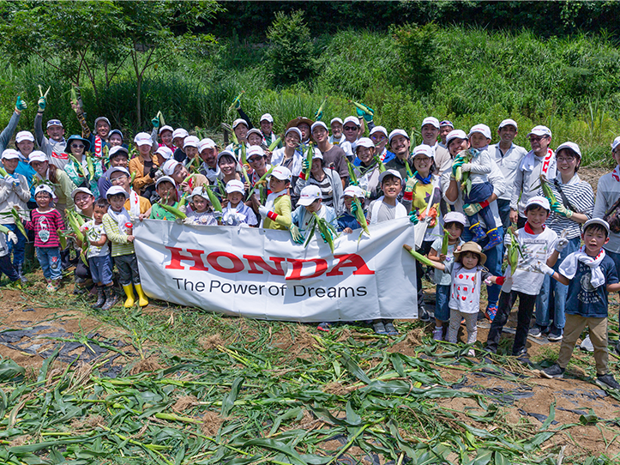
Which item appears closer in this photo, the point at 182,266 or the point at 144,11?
the point at 182,266

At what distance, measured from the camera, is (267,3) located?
21498 mm

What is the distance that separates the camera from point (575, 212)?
17.2 feet

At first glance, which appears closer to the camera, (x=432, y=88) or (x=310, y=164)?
(x=310, y=164)

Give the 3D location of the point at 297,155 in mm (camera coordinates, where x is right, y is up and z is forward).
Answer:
(-165, 981, 6945)

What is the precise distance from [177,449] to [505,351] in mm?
3161

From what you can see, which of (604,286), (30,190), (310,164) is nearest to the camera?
(604,286)

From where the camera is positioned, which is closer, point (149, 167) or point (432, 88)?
point (149, 167)

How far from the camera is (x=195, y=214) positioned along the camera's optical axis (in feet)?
20.3

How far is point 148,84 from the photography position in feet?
48.7

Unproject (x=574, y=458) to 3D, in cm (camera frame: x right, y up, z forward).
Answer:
(179, -153, 368)

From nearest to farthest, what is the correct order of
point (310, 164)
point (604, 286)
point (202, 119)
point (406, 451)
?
point (406, 451) → point (604, 286) → point (310, 164) → point (202, 119)

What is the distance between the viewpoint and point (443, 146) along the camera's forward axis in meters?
6.60

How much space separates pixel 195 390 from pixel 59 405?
3.37ft

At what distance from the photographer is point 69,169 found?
24.0 feet

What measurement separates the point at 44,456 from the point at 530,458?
10.8ft

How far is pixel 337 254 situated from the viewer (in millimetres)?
5629

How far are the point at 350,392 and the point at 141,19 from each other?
10.5 meters

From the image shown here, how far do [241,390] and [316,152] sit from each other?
296 cm

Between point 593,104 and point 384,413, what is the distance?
47.0ft

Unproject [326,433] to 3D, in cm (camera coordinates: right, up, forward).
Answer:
(12, -143, 386)

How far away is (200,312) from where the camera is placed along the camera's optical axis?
19.8 ft

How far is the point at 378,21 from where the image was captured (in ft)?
68.5
